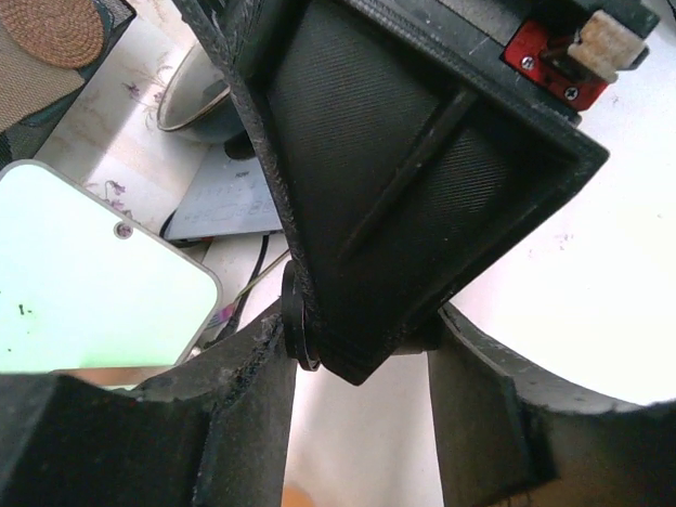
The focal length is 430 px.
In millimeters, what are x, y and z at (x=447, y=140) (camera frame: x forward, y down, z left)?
(78, -21, -20)

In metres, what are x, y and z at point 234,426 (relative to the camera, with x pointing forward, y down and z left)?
(0.069, 0.028, 0.017)

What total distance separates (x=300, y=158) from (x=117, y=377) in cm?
39.3

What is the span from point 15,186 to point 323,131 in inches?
17.01

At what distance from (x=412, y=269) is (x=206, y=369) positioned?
4.8 centimetres

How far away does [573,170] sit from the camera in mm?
69

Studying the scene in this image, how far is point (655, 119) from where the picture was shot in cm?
29.4

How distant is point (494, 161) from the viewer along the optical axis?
0.077 metres

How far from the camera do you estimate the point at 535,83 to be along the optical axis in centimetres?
6.8

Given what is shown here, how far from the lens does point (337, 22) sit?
0.073 m

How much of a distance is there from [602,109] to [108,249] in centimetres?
45.0

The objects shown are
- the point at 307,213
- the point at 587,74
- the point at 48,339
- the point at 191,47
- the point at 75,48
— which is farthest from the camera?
the point at 191,47

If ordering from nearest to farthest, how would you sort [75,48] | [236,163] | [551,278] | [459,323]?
1. [459,323]
2. [551,278]
3. [75,48]
4. [236,163]

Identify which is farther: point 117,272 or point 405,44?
point 117,272

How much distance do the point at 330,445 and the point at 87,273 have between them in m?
0.283

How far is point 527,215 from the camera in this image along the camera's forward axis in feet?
0.249

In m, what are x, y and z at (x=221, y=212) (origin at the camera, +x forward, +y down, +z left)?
(0.531, -0.051, 0.145)

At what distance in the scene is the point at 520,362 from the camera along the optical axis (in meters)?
0.088

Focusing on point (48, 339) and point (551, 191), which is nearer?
point (551, 191)

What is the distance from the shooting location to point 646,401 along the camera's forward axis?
22.0cm

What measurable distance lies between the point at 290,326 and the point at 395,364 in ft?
0.743

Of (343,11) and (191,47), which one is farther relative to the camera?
(191,47)

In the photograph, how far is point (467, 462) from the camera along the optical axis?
3.62 inches
